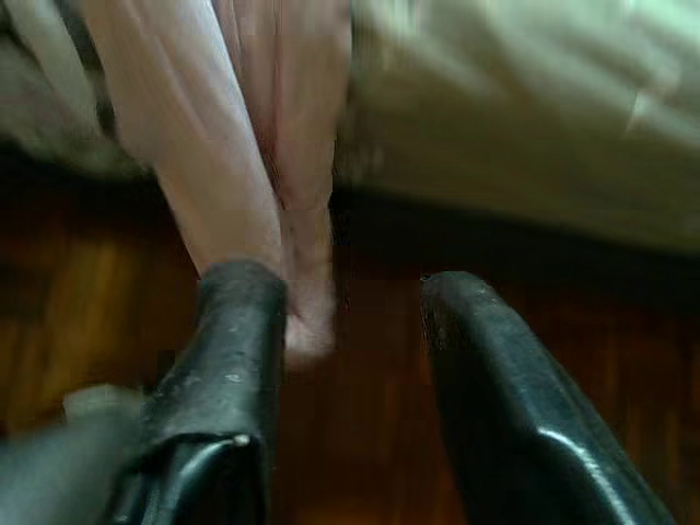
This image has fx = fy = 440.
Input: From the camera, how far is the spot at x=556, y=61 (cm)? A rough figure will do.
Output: Roughly 33 cm
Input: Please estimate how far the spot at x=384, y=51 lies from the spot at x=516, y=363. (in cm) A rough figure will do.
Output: Roughly 30 cm
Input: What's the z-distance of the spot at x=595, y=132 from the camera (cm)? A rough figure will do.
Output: Roughly 37 cm
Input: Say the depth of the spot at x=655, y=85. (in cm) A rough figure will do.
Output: Roughly 34 cm
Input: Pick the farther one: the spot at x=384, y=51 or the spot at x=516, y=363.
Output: The spot at x=384, y=51
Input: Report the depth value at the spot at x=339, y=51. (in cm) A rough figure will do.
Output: Roughly 31 cm
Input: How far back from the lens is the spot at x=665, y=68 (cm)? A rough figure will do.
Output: Roughly 34 cm
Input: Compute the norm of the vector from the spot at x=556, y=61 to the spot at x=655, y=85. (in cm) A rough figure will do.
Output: Roughly 9 cm
